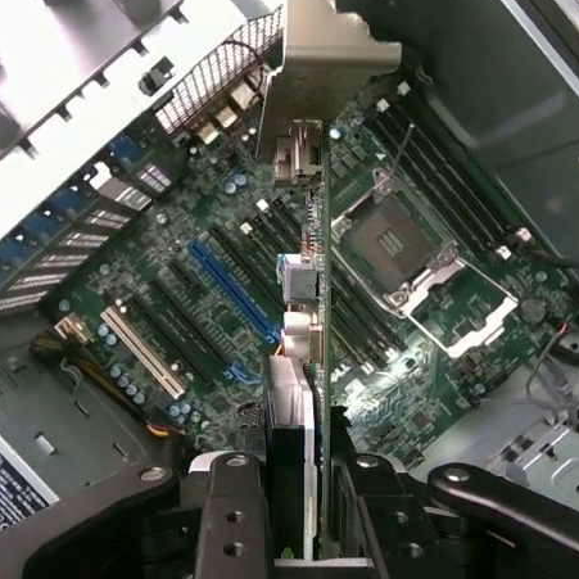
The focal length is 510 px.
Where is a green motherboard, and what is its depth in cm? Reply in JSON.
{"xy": [189, 274], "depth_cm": 38.9}
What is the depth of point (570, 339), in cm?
41.4
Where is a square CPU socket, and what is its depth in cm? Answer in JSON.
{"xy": [388, 241], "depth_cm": 39.1}
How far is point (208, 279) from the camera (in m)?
0.39
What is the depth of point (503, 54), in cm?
28.4
